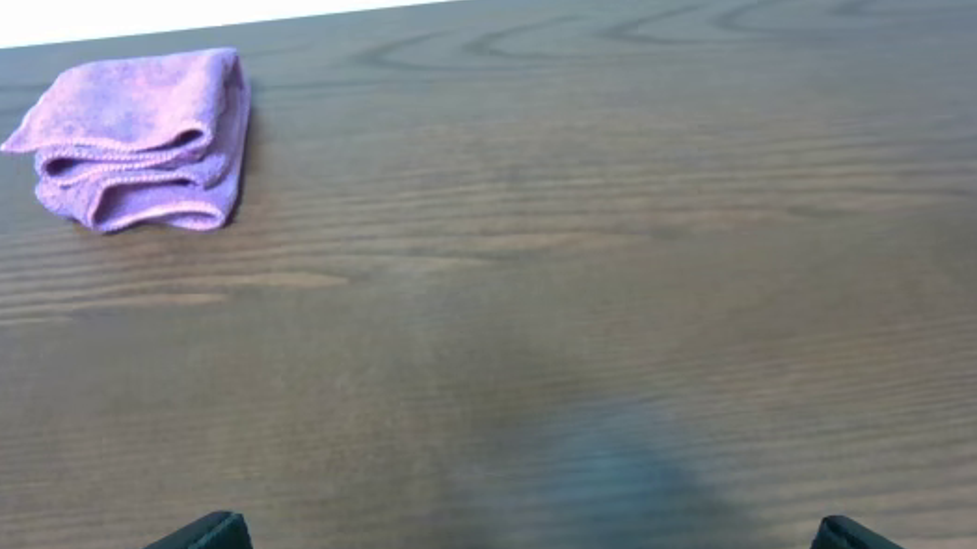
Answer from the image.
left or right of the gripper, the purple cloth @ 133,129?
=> left
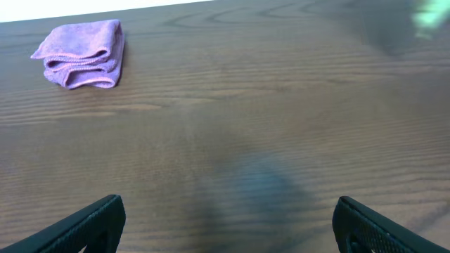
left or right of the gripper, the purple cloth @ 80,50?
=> left
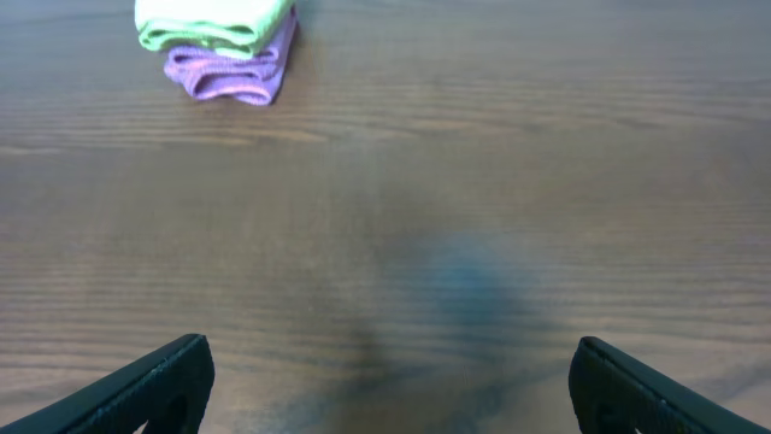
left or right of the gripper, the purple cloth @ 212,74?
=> left
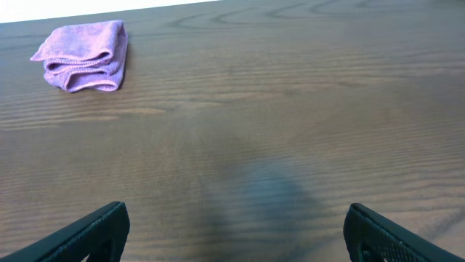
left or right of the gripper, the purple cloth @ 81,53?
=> left
